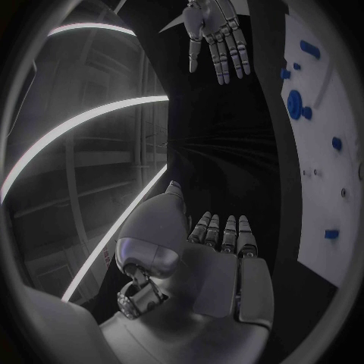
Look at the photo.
<question>So how far away from us is the surface at (206, 66) in this picture?</question>
<answer>Roughly 86.9 centimeters.</answer>
<question>The surface at (259, 204) and the surface at (105, 258): which of them is farther from the lens?</question>
<answer>The surface at (105, 258).</answer>
<question>So how far away from us is the surface at (195, 76) in this picture?</question>
<answer>Roughly 100.4 centimeters.</answer>
<question>the camera and the surface at (217, 138) less than 220 centimeters apart? (Y/N)</question>
<answer>Y.</answer>
<question>How far is the surface at (118, 118) from me, looking through this camera?</question>
<answer>Roughly 171.2 centimeters.</answer>
<question>Along the viewing direction, how far away is the surface at (185, 83)?</question>
<answer>Roughly 111.0 centimeters.</answer>
